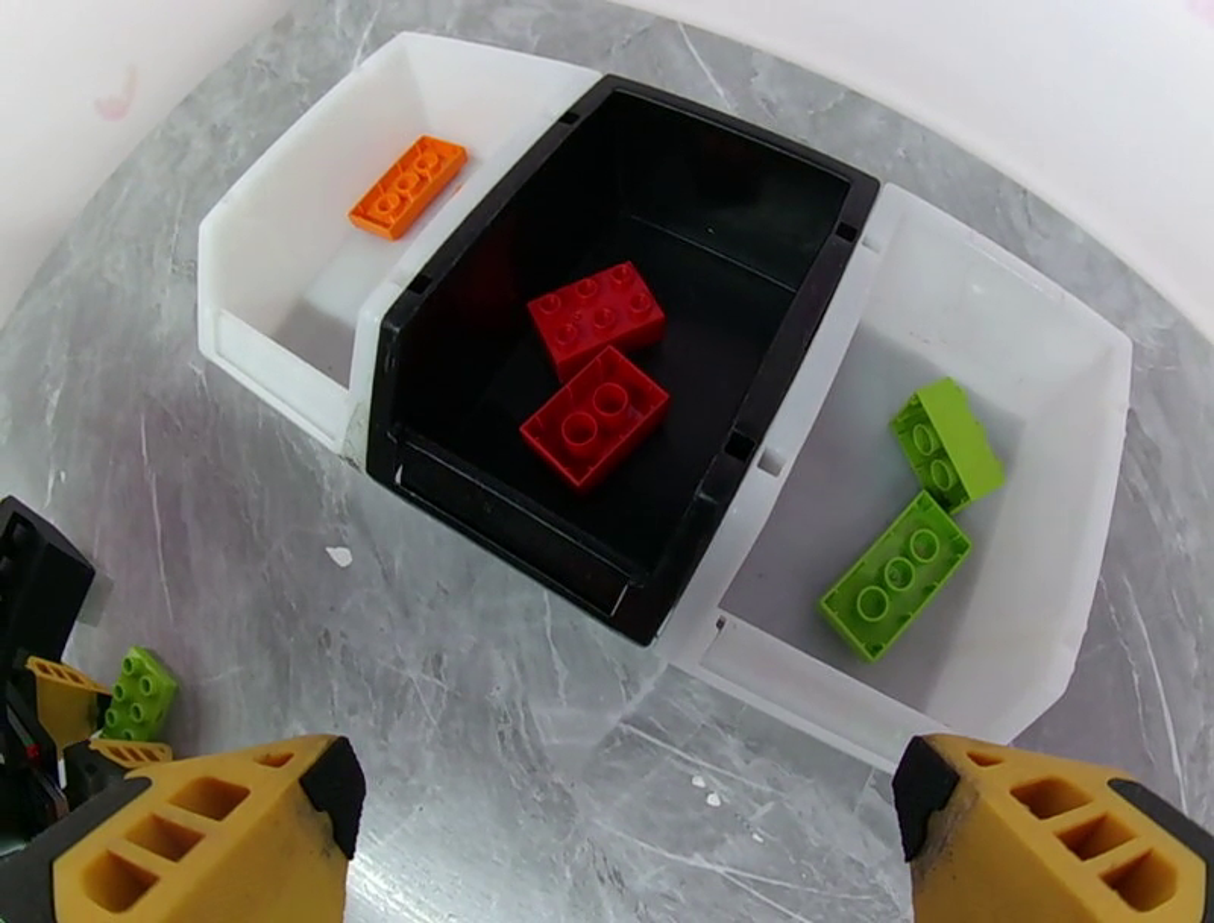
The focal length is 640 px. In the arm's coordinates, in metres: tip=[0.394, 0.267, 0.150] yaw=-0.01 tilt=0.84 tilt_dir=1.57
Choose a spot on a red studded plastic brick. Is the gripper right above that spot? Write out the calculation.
Red studded plastic brick: at (592, 424)
Spot straight below the gripper: (636, 733)
Error right in the image ≈ -0.014 m
Error up in the image ≈ 0.111 m
Image right, in the arm's axes = (cos(yaw), sin(yaw)) = (cos(-0.01), sin(-0.01)) = (1.000, -0.010)
Image up, in the arm's axes = (-sin(yaw), cos(yaw)) = (0.010, 1.000)
Move = error right × image right + error up × image up = -0.014 × (1.000, -0.010) + 0.111 × (0.010, 1.000) = (-0.013, 0.111) m
Target = tip + move = (0.394, 0.267) + (-0.013, 0.111) = (0.381, 0.378) m
Length of the move = √((-0.013)² + 0.111²) = 0.112 m
Lined up (within 0.02 m)? 0.112 ≥ 0.02, so no
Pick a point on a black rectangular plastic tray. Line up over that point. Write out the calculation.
Black rectangular plastic tray: at (735, 219)
Spot straight below the gripper: (636, 733)
Error right in the image ≈ 0.046 m
Error up in the image ≈ 0.202 m
Image right, in the arm's axes = (cos(yaw), sin(yaw)) = (cos(-0.01), sin(-0.01)) = (1.000, -0.010)
Image up, in the arm's axes = (-sin(yaw), cos(yaw)) = (0.010, 1.000)
Move = error right × image right + error up × image up = 0.046 × (1.000, -0.010) + 0.202 × (0.010, 1.000) = (0.048, 0.202) m
Target = tip + move = (0.394, 0.267) + (0.048, 0.202) = (0.442, 0.469) m
Length of the move = √(0.048² + 0.202²) = 0.208 m
Lined up before the move (within 0.02 m)? 0.208 ≥ 0.02, so no
